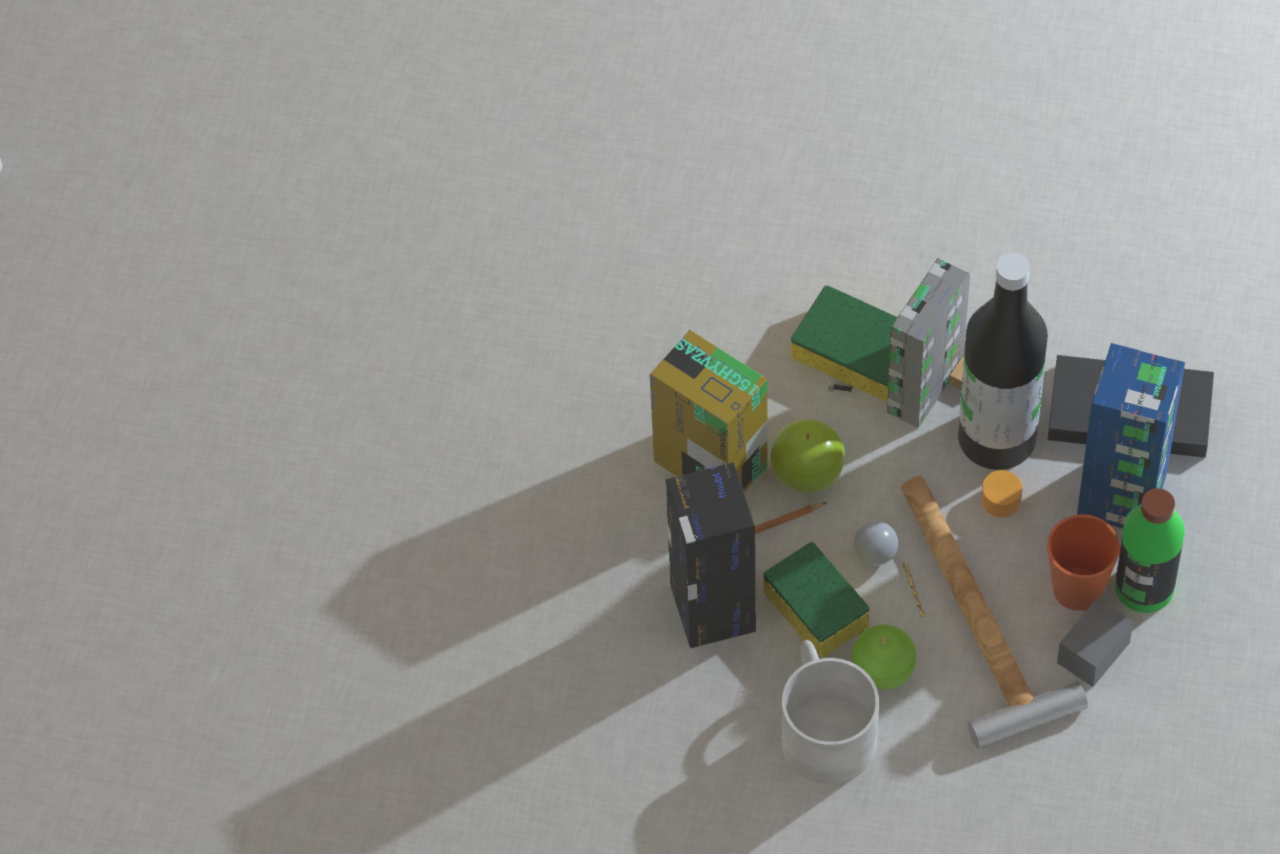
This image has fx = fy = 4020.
What's the range from the camera to the point at <272, 754>?
The depth is 12.3 ft.
The sponge at pixel <816, 599> from the box at pixel <711, 554>, distance?
Around 0.5 ft.
Find the real distance, not the image one, between the point at <678, 582> and the bottle at pixel <1150, 553>.
Looks like 1.4 ft.
Tell me how far it is between the point at <323, 315> and the point at <663, 166>.
approx 1.2 ft
Please determine how far apart the point at <1093, 652> and the point at <305, 384> are.
They're about 2.7 ft apart.
What depth does the camera see the sponge at pixel <816, 599> at?
It's about 12.4 ft away.
